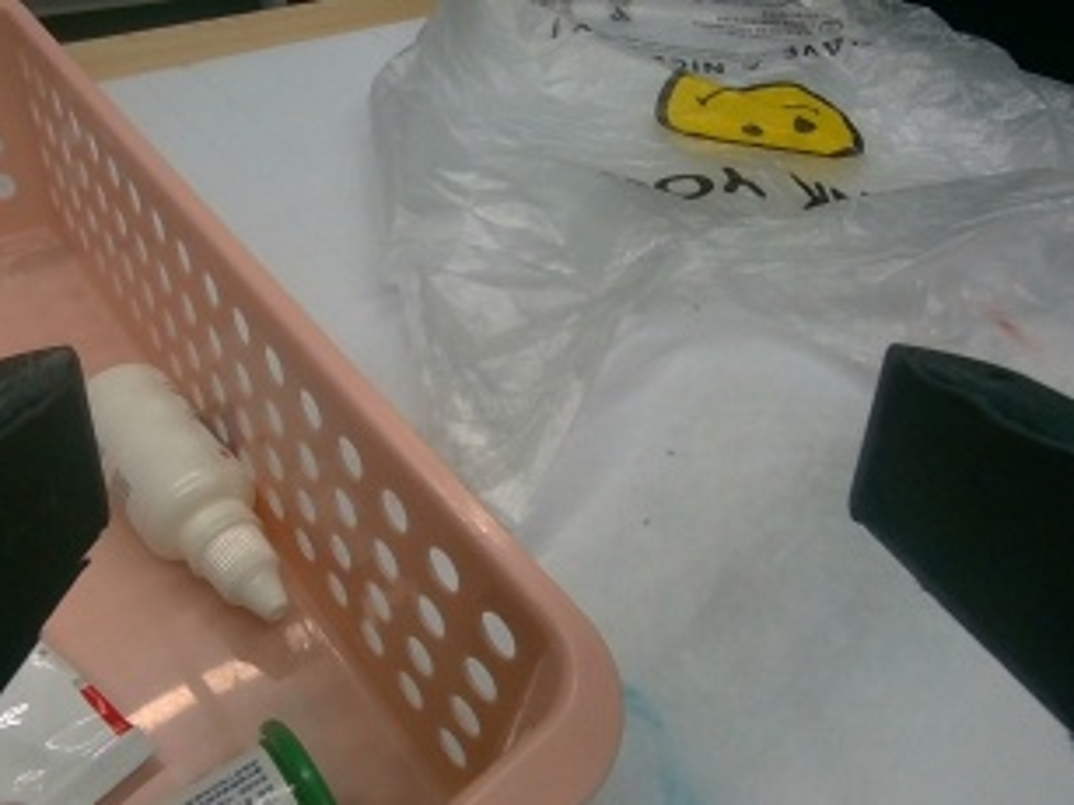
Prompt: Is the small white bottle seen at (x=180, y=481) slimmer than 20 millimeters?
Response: no

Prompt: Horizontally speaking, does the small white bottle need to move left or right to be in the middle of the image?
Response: right

